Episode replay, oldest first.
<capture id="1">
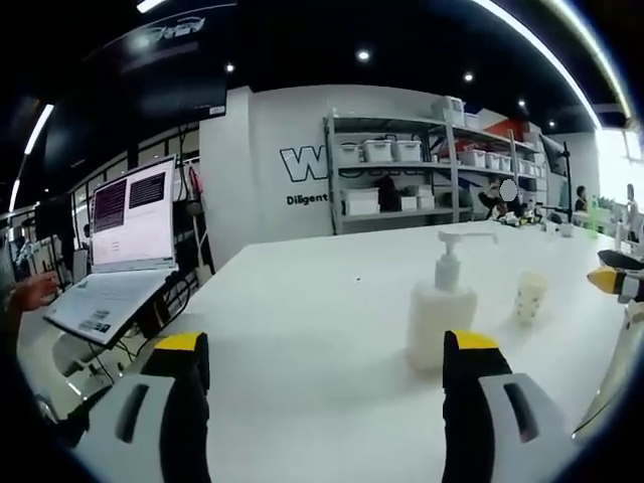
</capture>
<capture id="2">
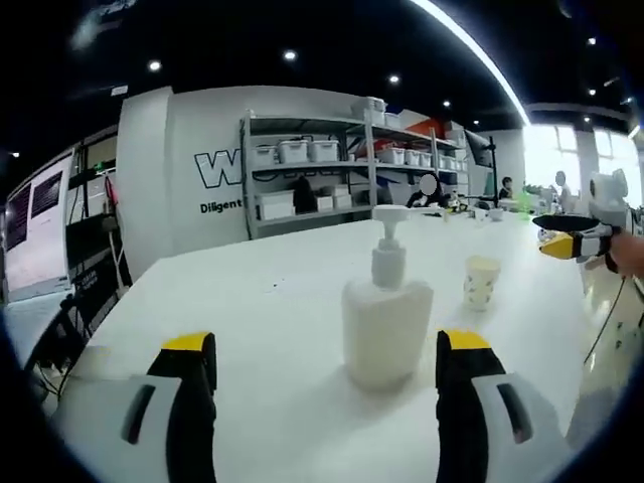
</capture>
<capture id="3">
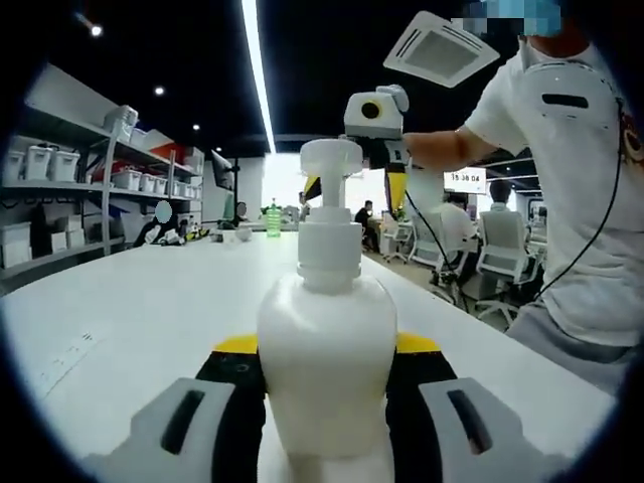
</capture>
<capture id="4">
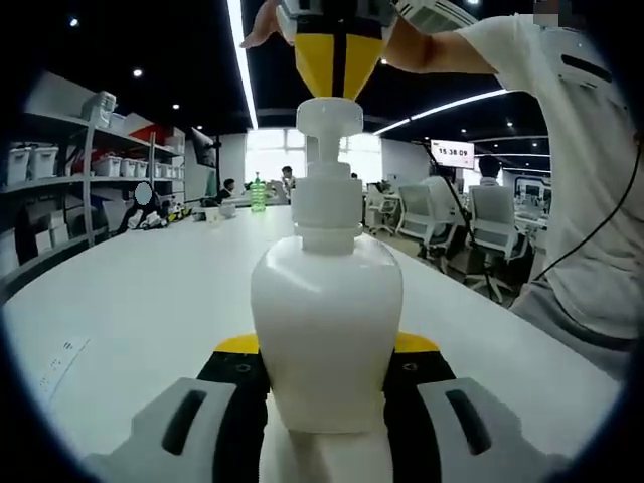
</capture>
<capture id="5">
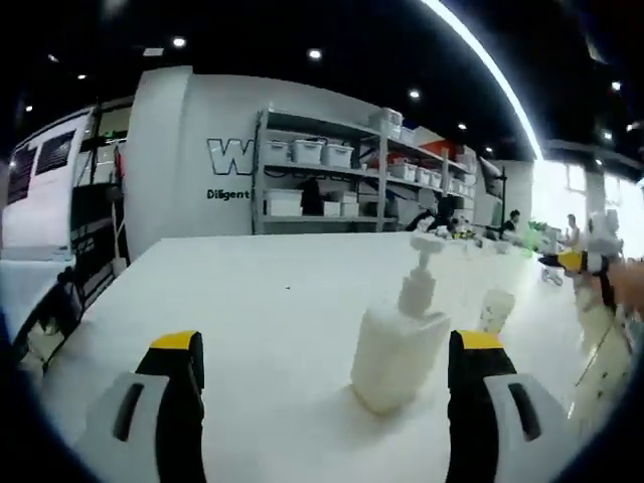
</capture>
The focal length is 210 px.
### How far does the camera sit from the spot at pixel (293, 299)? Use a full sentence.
The camera is separated from the spot at pixel (293, 299) by 0.5 m.

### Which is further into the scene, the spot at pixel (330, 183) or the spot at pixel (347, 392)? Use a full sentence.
Ranking the spot at pixel (330, 183) and the spot at pixel (347, 392) by depth, the farther comes out as the spot at pixel (330, 183).

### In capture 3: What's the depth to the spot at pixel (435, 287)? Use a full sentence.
By my estimate, the spot at pixel (435, 287) is 2.2 m from the camera.

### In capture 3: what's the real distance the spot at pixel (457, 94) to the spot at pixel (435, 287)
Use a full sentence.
The distance from the spot at pixel (457, 94) to the spot at pixel (435, 287) is 3.2 m.

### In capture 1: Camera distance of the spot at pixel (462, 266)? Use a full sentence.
The camera sees the spot at pixel (462, 266) at a depth of 0.6 m.

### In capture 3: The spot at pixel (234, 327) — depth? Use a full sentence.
The distance between the lens and the spot at pixel (234, 327) is 0.3 m.

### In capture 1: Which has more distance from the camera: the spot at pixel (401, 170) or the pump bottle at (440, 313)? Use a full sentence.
Between the pump bottle at (440, 313) and the spot at pixel (401, 170), the more distant from the lens is the spot at pixel (401, 170).

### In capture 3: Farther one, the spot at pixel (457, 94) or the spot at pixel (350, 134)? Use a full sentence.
Of the pair the spot at pixel (457, 94) and the spot at pixel (350, 134), the one farther out is the spot at pixel (457, 94).

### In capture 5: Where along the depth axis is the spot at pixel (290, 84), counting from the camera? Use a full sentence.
Seen from the camera, the spot at pixel (290, 84) lies at a depth of 2.4 m.

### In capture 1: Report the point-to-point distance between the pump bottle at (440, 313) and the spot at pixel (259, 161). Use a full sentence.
The pump bottle at (440, 313) and the spot at pixel (259, 161) are 3.0 m apart.

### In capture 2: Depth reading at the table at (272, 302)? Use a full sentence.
The distance from the camera to the table at (272, 302) is 0.4 m.

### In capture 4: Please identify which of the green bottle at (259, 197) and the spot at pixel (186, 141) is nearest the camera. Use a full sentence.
Looking at the green bottle at (259, 197) and the spot at pixel (186, 141), what sits nearer the lens is the green bottle at (259, 197).

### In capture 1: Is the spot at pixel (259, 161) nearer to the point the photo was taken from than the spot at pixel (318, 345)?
no

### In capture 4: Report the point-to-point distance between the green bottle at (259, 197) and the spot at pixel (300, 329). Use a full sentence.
The green bottle at (259, 197) and the spot at pixel (300, 329) sit about 1.4 m from each other.

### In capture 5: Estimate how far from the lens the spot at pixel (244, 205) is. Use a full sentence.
The picture puts the spot at pixel (244, 205) at a depth of 2.5 m.

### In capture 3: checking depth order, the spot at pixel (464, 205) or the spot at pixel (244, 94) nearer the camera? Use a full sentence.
Between the spot at pixel (464, 205) and the spot at pixel (244, 94), the lens is nearest to the spot at pixel (464, 205).

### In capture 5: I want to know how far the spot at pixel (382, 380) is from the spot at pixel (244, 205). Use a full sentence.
The real-world distance between the spot at pixel (382, 380) and the spot at pixel (244, 205) is approximately 2.6 m.

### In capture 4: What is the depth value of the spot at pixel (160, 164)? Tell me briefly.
The depth of the spot at pixel (160, 164) is 3.0 m.

